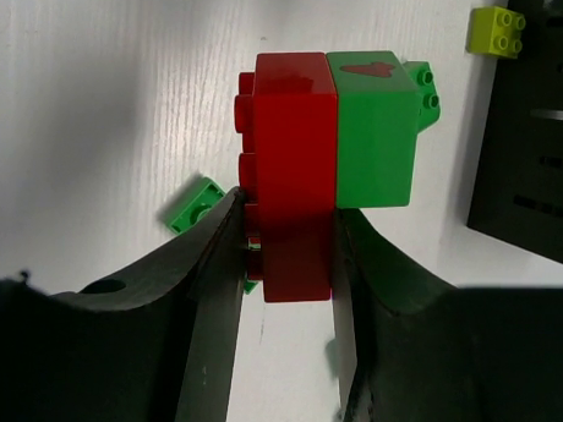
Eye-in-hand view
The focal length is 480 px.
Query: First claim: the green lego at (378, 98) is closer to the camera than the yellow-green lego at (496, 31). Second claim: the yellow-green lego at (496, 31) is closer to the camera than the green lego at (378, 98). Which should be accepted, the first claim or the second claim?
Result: the first claim
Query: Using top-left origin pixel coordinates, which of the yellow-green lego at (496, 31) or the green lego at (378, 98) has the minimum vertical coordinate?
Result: the yellow-green lego
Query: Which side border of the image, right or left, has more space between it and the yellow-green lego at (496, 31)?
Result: left
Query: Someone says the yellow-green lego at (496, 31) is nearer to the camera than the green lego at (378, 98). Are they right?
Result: no
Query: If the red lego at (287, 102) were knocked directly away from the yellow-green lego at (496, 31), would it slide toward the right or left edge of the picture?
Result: left
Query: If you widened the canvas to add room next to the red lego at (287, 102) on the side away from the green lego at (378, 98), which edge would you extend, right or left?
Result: left
